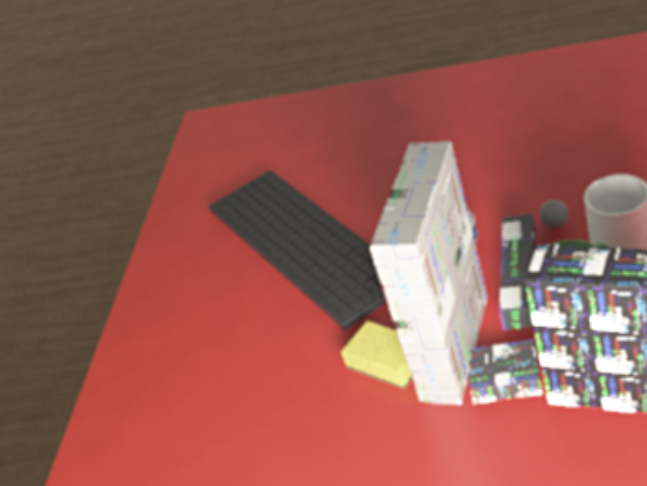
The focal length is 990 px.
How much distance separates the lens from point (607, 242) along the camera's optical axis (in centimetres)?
131.2

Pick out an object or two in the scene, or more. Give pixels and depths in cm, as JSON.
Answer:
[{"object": "box", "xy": [431, 271], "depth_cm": 113.9}, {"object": "keyboard", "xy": [304, 247], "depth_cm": 156.2}]

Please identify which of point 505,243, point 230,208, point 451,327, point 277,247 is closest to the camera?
point 451,327

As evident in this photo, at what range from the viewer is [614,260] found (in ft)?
3.506

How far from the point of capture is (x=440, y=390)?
124.5 cm

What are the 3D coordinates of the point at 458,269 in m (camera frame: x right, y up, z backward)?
(0.172, -0.034, -1.250)

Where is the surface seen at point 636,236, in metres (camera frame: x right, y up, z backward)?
(0.420, 0.009, -1.298)

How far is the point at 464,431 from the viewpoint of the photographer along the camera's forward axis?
1218 millimetres

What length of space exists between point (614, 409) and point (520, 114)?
688 millimetres

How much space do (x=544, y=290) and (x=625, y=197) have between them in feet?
1.122

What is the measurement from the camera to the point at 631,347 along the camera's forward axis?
3.585ft

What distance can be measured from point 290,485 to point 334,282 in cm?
34.8

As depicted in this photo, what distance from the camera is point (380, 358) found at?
1.308m

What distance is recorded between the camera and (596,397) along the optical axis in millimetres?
1172

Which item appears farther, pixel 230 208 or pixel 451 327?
pixel 230 208

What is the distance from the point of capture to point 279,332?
1453 millimetres

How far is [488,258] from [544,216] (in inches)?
4.07
